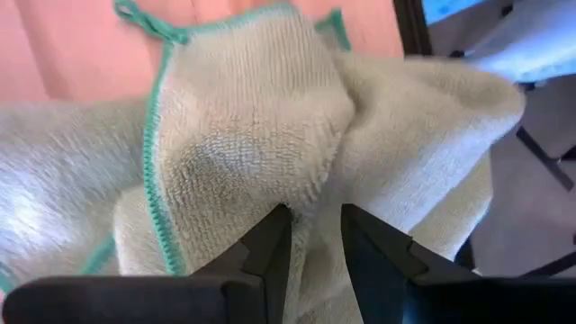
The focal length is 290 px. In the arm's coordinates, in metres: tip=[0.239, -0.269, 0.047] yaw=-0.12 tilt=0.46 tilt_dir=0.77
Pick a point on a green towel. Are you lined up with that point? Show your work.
Green towel: pixel (310, 194)
Going straight down, the gripper lands at: (317, 215)
Error right in the image ≈ -0.006 m
Error up in the image ≈ 0.008 m
Image right, in the arm's axes = (cos(yaw), sin(yaw)) = (cos(-0.12), sin(-0.12)) = (0.993, -0.120)
Image up, in the arm's axes = (-sin(yaw), cos(yaw)) = (0.120, 0.993)
Move = error right × image right + error up × image up = -0.006 × (0.993, -0.120) + 0.008 × (0.120, 0.993) = (-0.005, 0.009) m
New position = tip + move = (0.239, -0.269) + (-0.005, 0.009) = (0.234, -0.260) m
Distance to move = √((-0.005)² + 0.009²) = 0.010 m
Lined up (within 0.02 m)? 0.010 < 0.02, so yes
